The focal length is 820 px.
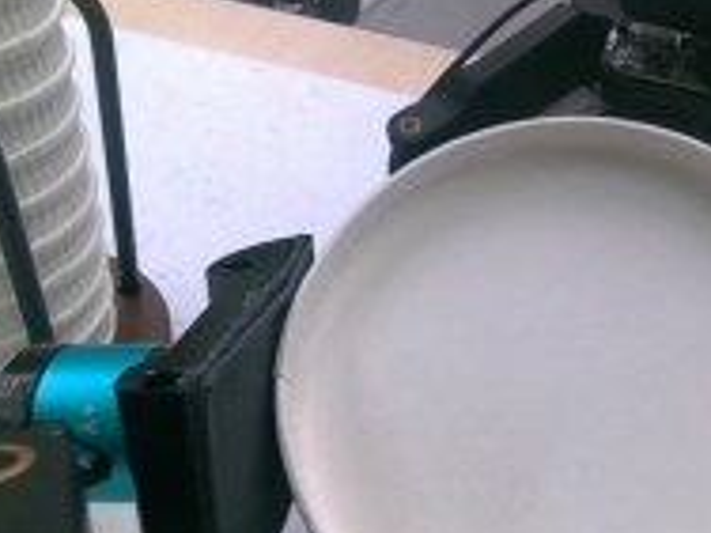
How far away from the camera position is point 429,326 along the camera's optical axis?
0.085 metres

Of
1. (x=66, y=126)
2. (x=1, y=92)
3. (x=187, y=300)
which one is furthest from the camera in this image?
(x=187, y=300)

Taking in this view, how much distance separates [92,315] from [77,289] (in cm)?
1.8

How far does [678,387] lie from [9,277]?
0.210 m

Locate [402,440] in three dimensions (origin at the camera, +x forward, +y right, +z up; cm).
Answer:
(8.0, 0.5, -1.7)

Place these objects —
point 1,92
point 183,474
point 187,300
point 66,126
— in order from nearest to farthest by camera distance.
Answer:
1. point 183,474
2. point 1,92
3. point 66,126
4. point 187,300

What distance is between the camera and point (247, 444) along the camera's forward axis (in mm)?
82

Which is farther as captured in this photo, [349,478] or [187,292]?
[187,292]

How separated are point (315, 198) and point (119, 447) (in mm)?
325

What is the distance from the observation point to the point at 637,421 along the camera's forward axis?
0.251 ft

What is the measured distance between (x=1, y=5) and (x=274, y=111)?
25.8 centimetres

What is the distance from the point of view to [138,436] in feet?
0.249

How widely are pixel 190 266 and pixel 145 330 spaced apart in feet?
0.174

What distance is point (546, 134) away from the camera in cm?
8.9

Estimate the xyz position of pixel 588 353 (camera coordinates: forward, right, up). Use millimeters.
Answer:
(80, 24, -9)

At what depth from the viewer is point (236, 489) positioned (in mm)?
79

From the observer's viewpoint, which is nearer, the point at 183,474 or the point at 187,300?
the point at 183,474

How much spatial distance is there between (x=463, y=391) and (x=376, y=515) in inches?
0.57

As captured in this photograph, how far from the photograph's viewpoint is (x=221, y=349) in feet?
0.258

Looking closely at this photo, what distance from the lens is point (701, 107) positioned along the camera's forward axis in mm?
161

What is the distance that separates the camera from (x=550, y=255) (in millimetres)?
86

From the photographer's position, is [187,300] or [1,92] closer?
[1,92]

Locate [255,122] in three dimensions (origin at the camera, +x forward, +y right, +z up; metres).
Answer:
(0.454, -0.051, 0.076)
